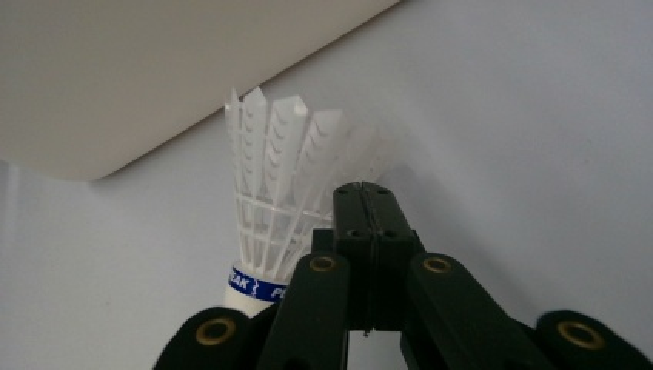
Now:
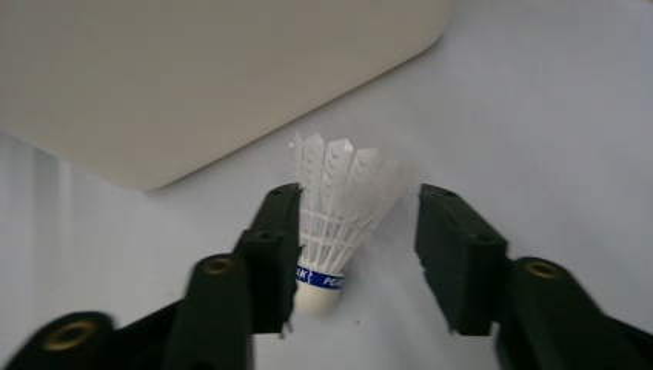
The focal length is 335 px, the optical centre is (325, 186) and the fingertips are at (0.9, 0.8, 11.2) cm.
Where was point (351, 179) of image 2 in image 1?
[306, 154]
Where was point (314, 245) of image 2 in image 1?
[259, 245]
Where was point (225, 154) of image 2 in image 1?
[176, 136]
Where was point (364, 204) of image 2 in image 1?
[325, 188]
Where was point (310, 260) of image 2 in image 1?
[254, 264]
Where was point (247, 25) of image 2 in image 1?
out of view
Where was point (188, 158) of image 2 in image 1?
[125, 140]
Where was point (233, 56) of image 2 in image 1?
out of view
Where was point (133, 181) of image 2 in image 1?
[68, 170]
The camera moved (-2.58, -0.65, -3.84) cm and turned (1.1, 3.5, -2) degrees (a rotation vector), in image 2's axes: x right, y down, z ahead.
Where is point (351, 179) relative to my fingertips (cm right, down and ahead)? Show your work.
Match in image 1: (306, 154)
Lens distortion: small
With the camera's turn undone = (306, 154) rotated by (-1.1, -3.5, 2) degrees = (286, 159)
Parallax in x = 286 - 351 = -65 px
Pixels from centre = 286 - 325 = -39 px
Depth = (focal length * move right - pixels from centre * move ahead) / parallax = (335 * (-2.58) - (-39) * (-3.84)) / (-65) = (-864.3 - 149.76) / (-65) = -1014.06 / (-65) = 15.6 cm
Right of the camera = (x - centre x) * depth / focal length = (351 - 325) * 15.6 / 335 = 1.2 cm
Down from the camera = (y - centre y) * depth / focal length = (179 - 186) * 15.6 / 335 = -0.3 cm
Offset = (right, down, depth) - fingertips = (1.2, -0.3, 15.6) - (0.9, 0.8, 11.2) = (0.3, -1.1, 4.4) cm
Is that point where the fingertips would close? no
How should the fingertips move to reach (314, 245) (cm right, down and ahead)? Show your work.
Match in image 1: (259, 245)
Lens distortion: small
With the camera's turn undone = (259, 245) rotated by (-1.1, -3.5, 2) degrees = (235, 250)
Parallax in x = 235 - 314 = -79 px
Pixels from centre = 235 - 325 = -90 px
Depth = (focal length * move right - pixels from centre * move ahead) / parallax = (335 * (-2.58) - (-90) * (-3.84)) / (-79) = (-864.3 - 345.6) / (-79) = -1209.9 / (-79) = 15.3 cm
Right of the camera = (x - centre x) * depth / focal length = (314 - 325) * 15.3 / 335 = -0.5 cm
Down from the camera = (y - centre y) * depth / focal length = (245 - 186) * 15.3 / 335 = 2.7 cm
Offset = (right, down, depth) - fingertips = (-0.5, 2.7, 15.3) - (0.9, 0.8, 11.2) = (-1.4, 1.9, 4.1) cm
Is that point where the fingertips would close? no
